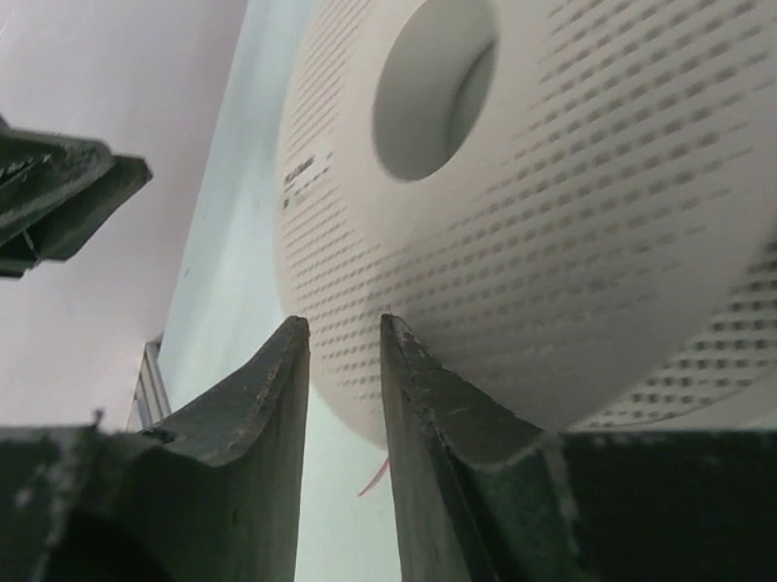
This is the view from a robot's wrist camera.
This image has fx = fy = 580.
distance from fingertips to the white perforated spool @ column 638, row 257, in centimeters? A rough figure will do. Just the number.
7
